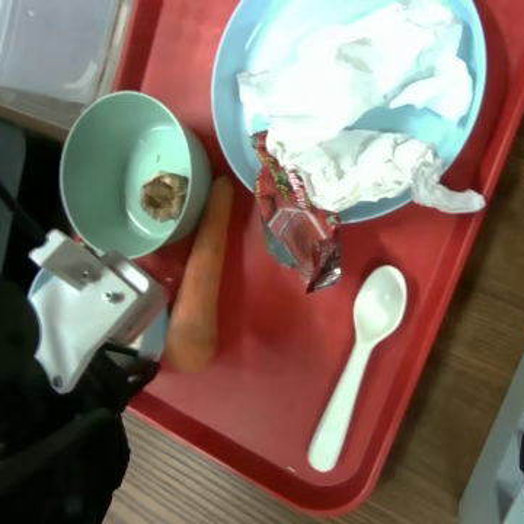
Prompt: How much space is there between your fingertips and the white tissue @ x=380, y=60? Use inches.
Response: 10 in

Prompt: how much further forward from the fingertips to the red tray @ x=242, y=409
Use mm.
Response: 214 mm

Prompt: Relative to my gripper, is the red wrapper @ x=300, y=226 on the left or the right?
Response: Left

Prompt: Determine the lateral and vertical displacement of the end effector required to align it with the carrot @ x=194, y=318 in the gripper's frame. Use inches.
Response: Left by 4 in; down by 4 in

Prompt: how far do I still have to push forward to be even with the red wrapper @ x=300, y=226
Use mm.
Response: 216 mm

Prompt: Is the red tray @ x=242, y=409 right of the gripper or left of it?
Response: Left

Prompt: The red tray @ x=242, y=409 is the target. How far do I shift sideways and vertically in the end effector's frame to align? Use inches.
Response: Left by 2 in; down by 7 in

